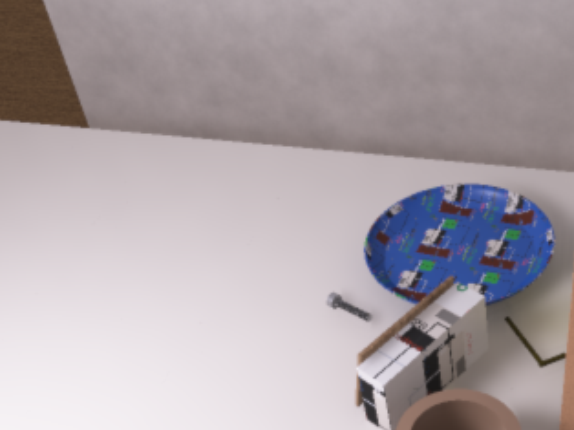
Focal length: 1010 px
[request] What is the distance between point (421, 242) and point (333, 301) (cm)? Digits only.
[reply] 12.2
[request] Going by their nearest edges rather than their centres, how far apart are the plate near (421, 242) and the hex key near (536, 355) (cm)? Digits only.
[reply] 1.5
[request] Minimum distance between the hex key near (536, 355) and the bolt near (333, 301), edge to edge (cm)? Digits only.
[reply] 12.4
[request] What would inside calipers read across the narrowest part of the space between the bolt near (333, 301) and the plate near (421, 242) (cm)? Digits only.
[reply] 2.8
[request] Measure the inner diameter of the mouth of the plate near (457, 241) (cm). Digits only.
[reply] 18.5
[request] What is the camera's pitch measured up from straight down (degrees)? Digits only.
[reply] 52
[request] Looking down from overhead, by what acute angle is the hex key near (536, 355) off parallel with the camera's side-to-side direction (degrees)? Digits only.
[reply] 71
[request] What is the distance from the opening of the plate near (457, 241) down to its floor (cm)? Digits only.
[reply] 1.7
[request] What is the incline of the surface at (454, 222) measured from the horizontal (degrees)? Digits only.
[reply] 0
